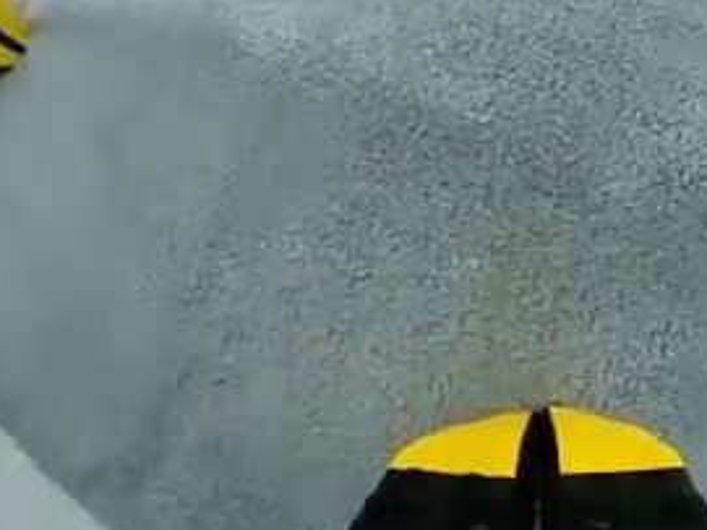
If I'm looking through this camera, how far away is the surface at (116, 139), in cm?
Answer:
The camera is 16.4 centimetres from the surface at (116, 139).
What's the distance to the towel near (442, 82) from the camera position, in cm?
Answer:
Roughly 14.3 centimetres.
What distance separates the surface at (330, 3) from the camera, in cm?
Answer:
About 16.0 centimetres.
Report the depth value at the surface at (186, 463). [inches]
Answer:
The surface at (186, 463) sits about 5.2 inches away.
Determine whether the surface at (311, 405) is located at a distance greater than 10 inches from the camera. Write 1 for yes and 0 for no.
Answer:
0
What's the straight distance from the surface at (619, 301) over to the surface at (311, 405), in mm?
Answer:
76 millimetres or so.
